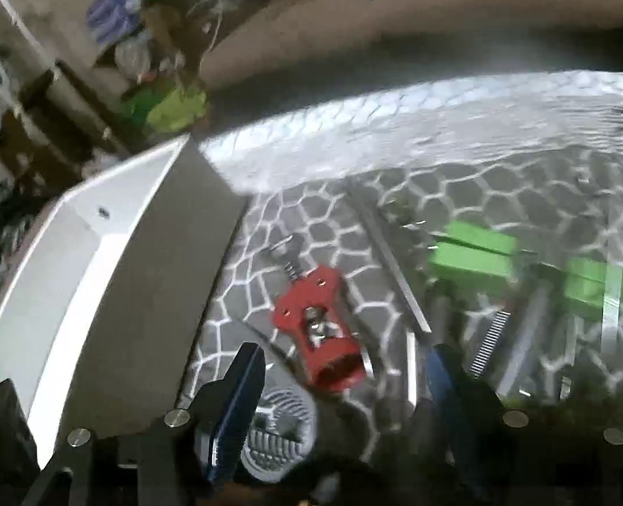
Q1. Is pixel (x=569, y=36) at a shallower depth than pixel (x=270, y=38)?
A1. Yes

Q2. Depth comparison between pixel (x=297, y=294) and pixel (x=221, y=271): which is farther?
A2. Pixel (x=221, y=271)

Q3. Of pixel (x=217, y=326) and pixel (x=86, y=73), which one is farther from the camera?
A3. Pixel (x=86, y=73)

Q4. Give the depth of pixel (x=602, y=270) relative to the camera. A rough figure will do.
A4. 15 cm

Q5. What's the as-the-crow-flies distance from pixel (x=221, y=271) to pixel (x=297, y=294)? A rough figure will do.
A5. 11 cm

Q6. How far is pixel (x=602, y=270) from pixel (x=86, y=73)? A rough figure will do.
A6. 211 cm

